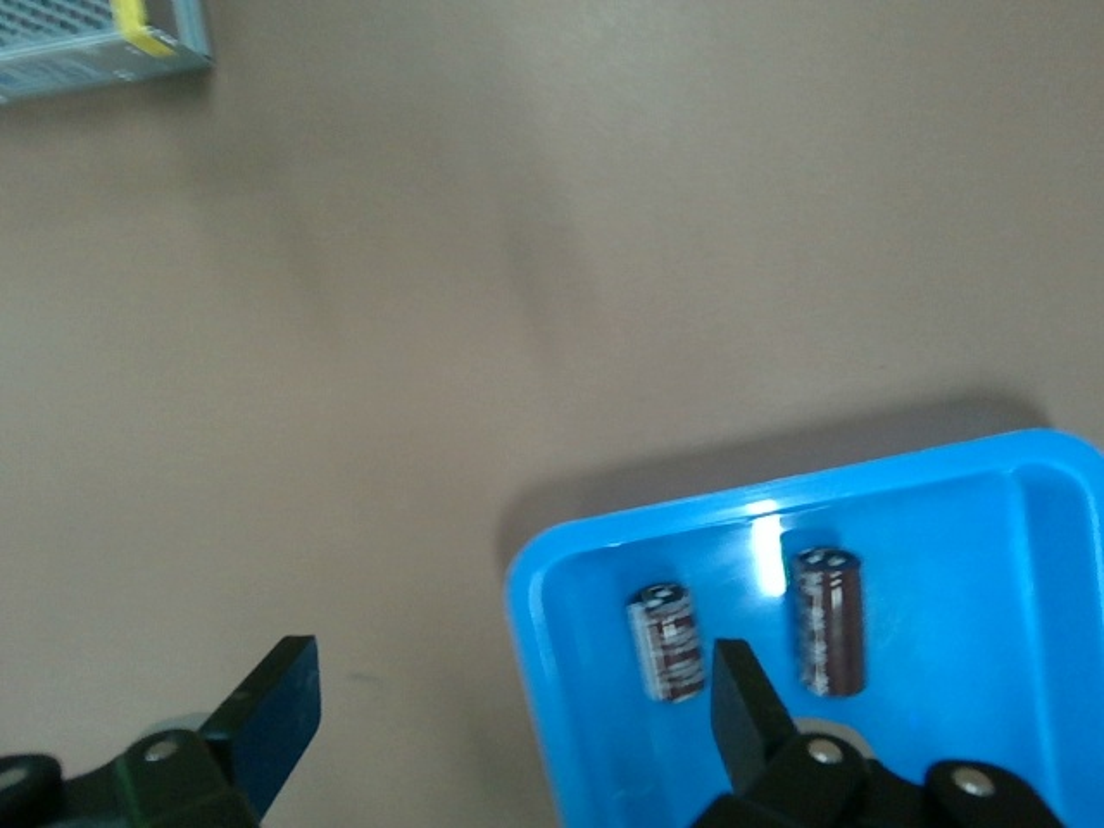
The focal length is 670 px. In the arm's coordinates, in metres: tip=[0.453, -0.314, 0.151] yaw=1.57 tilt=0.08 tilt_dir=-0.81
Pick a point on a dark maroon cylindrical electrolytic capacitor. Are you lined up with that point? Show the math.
Dark maroon cylindrical electrolytic capacitor: at (825, 573)
Going straight down, the gripper lands at: (554, 503)
Error right in the image ≈ 0.119 m
Error up in the image ≈ -0.024 m
Image right, in the arm's axes = (cos(yaw), sin(yaw)) = (cos(1.57), sin(1.57)) = (0.001, 1.000)
Image up, in the arm's axes = (-sin(yaw), cos(yaw)) = (-1.000, 0.001)
Move = error right × image right + error up × image up = 0.119 × (0.001, 1.000) + (-0.024) × (-1.000, 0.001) = (0.024, 0.119) m
New position = tip + move = (0.453, -0.314) + (0.024, 0.119) = (0.477, -0.195) m
Distance to move = √(0.024² + 0.119²) = 0.121 m
Lined up (within 0.02 m)? 0.121 ≥ 0.02, so no
